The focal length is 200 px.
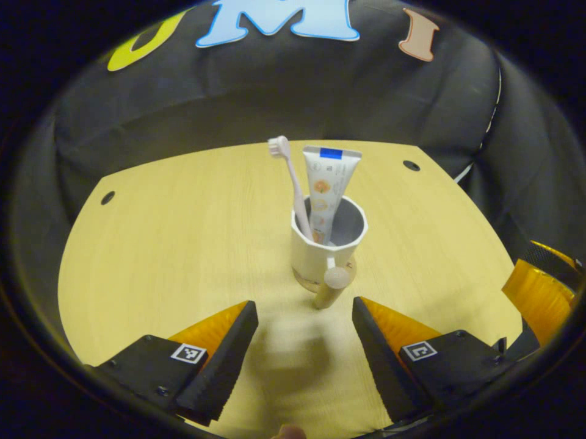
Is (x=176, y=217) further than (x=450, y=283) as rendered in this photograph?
Yes

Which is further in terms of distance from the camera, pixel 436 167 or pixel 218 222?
pixel 436 167

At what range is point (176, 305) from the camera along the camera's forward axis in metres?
0.233

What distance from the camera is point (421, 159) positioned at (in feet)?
1.825

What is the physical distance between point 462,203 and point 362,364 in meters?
0.555

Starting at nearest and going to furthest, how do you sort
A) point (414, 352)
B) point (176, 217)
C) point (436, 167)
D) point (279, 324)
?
point (414, 352) → point (279, 324) → point (176, 217) → point (436, 167)

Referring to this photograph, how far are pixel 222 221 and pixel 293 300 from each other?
20.6cm

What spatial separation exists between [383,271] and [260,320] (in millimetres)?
211

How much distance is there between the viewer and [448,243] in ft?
1.068

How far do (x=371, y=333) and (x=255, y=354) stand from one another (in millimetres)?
188

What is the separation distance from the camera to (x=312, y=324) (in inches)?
9.03

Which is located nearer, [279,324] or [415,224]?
[279,324]

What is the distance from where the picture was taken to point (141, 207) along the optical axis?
1.208 feet

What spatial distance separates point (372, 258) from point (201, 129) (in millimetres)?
540

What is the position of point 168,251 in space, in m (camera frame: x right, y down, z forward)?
(-0.226, 0.063, 0.296)

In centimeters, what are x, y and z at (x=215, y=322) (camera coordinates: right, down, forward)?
(-5.2, 7.6, 10.4)

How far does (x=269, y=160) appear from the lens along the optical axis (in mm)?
478

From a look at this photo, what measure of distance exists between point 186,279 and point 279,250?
164mm

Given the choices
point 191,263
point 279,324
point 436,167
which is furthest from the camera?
point 436,167

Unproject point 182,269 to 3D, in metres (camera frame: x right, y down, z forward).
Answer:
(-0.183, 0.091, 0.275)

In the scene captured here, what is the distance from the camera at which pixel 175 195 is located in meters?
0.392

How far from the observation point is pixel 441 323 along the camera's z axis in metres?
0.212

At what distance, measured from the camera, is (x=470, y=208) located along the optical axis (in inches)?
16.11
